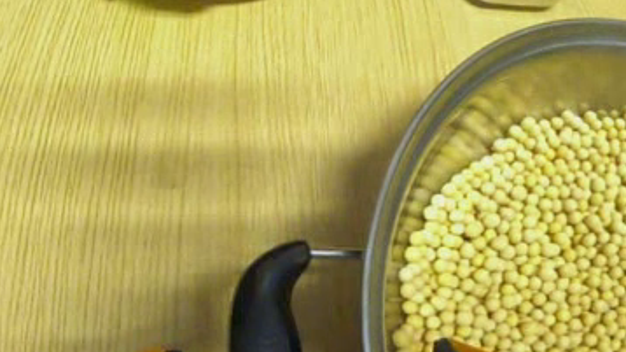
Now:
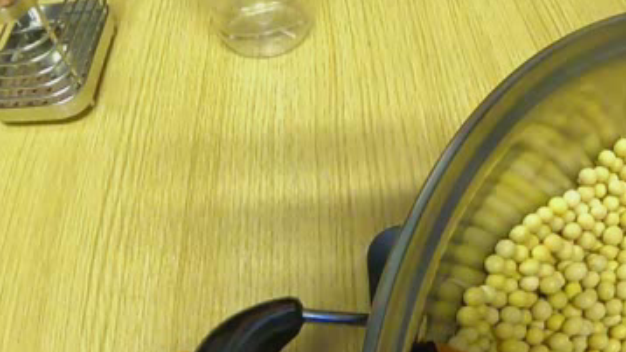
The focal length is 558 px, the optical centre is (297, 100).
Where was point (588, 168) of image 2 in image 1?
[500, 139]
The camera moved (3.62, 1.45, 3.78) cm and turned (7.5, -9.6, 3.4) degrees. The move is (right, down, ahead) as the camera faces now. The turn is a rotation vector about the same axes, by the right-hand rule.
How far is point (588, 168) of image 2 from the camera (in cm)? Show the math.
Match in image 1: (500, 139)
Lens distortion: too large to triangulate
Depth ≈ 19.8 cm
